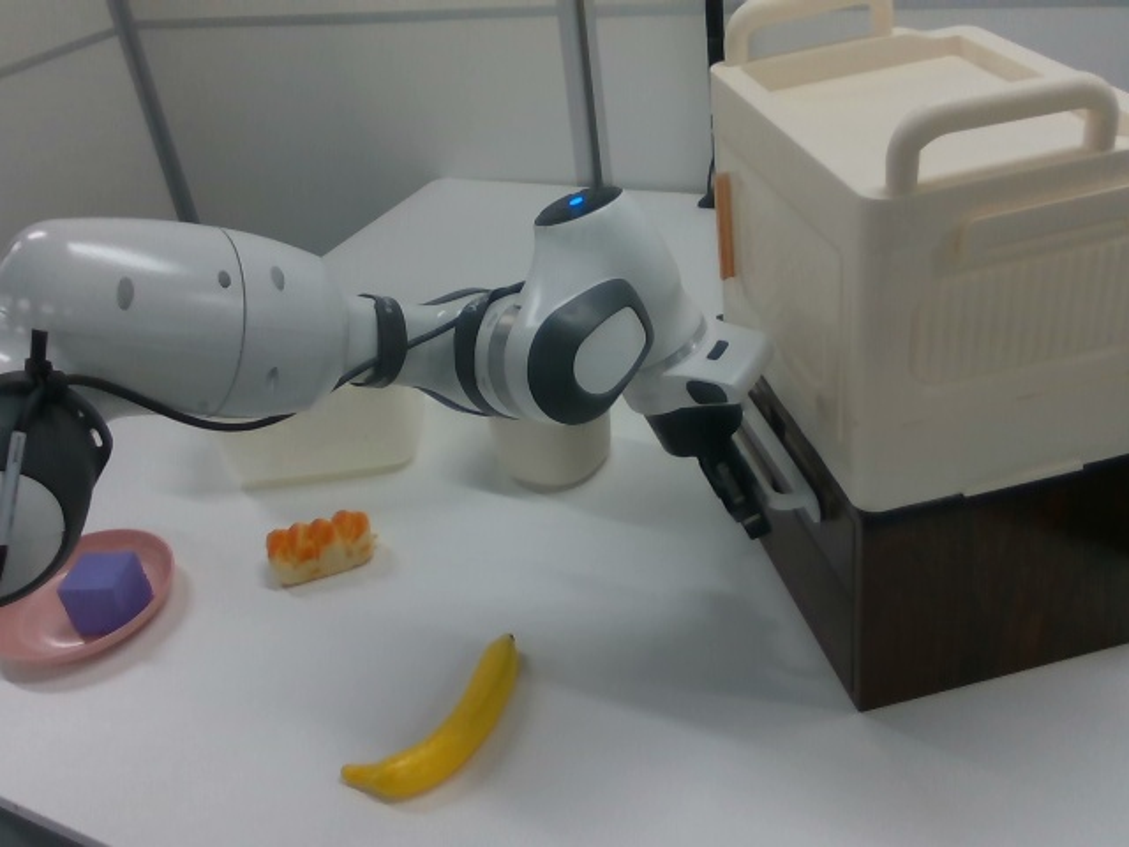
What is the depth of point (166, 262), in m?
0.56
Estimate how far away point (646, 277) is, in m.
0.78
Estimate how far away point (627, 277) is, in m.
0.77
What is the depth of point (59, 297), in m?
0.53
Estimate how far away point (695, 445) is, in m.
0.86
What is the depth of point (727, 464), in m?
0.88
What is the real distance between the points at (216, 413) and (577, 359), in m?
0.24
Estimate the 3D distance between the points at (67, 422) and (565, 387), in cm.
32.7
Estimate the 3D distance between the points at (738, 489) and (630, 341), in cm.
18.6
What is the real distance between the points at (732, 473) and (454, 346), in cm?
26.1
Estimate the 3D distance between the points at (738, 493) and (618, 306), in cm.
21.2
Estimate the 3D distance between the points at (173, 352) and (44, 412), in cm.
7.4
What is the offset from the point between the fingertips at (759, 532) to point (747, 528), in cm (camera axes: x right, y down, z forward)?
-1.3, -0.4, -1.2
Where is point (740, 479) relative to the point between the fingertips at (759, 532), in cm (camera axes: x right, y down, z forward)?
-2.9, -5.1, -7.0
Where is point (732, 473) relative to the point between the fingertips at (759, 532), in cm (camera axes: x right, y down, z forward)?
-3.5, -5.6, -7.4
